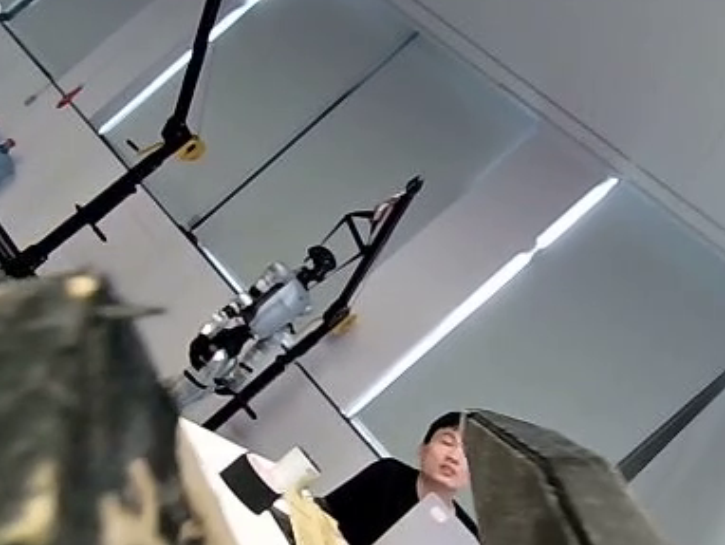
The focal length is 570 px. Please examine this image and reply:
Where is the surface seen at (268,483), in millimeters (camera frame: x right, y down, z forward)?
(-137, 306, 795)

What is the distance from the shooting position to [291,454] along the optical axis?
3.156 ft

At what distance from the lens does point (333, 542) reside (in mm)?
967

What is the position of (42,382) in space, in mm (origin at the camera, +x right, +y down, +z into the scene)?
(-31, 11, 54)

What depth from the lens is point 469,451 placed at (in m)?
0.09

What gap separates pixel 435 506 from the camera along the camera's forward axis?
0.98 meters

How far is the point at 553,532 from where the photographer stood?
0.06 meters

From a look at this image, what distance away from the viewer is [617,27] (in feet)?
6.99

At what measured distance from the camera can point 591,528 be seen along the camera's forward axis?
5.9 cm

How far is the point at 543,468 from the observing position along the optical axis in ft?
0.22

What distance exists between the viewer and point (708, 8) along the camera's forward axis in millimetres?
1866
